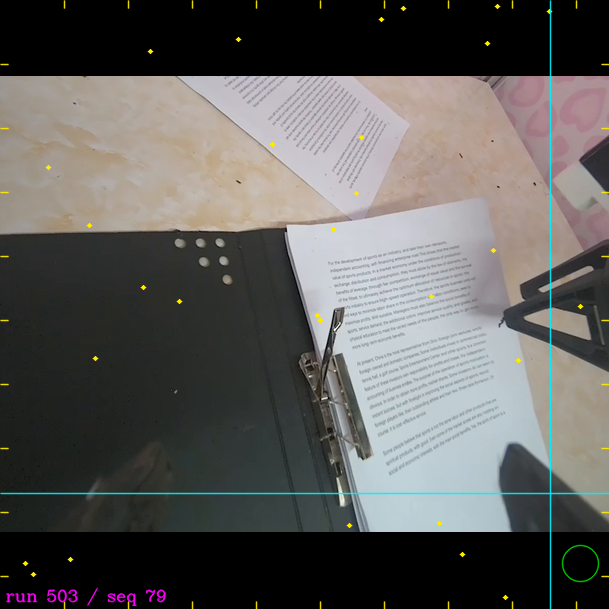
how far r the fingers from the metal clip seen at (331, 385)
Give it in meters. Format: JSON {"result_m": 0.161}
